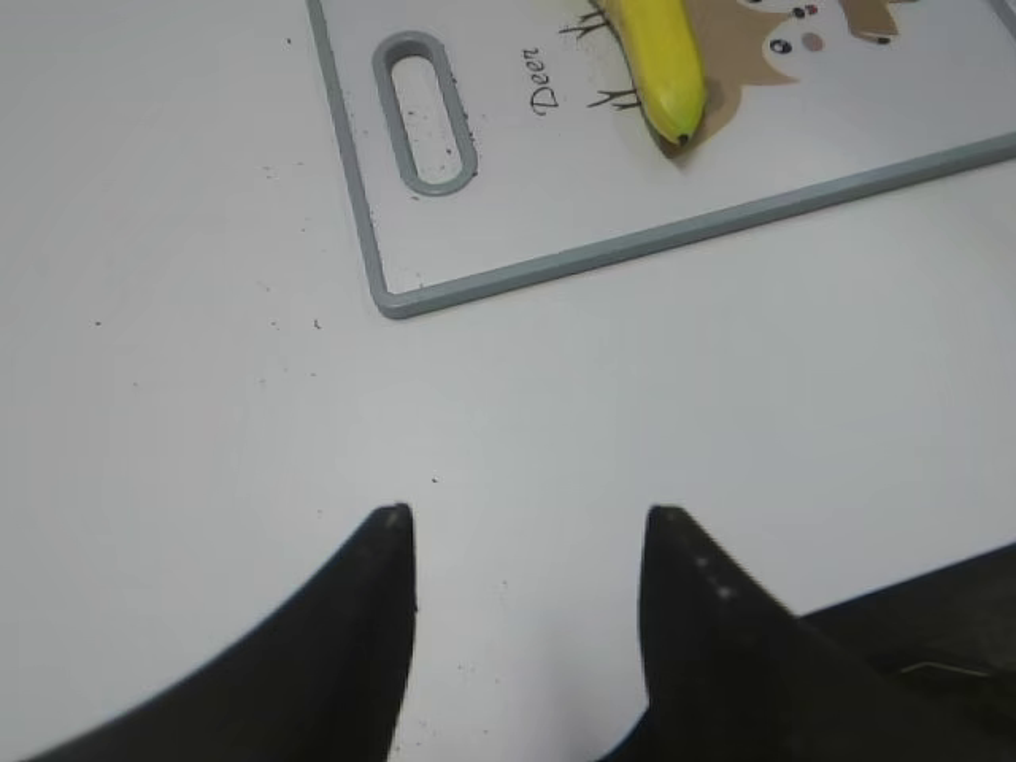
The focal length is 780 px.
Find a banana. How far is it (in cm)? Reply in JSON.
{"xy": [654, 27], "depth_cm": 38.5}
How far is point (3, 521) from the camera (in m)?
0.34
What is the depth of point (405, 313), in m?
0.37
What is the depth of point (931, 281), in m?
0.36
